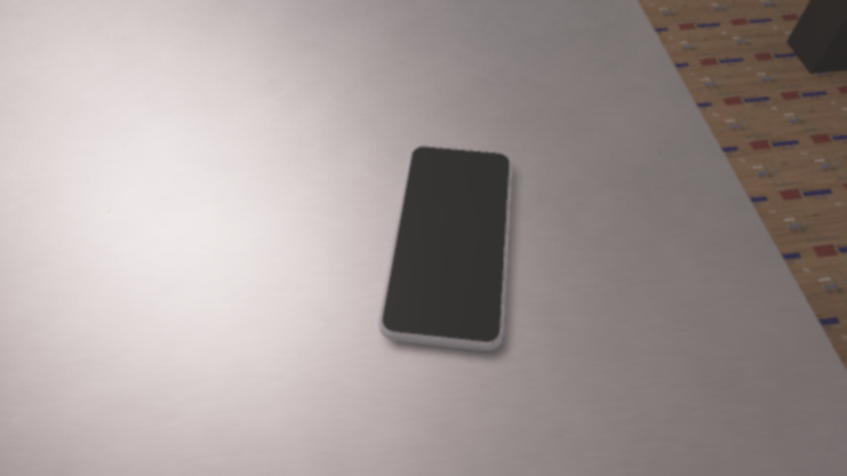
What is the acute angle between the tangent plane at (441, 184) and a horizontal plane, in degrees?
0°
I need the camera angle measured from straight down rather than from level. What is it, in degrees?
35°
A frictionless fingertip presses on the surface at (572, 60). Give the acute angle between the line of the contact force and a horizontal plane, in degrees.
90°
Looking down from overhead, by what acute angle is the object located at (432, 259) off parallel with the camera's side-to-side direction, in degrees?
83°
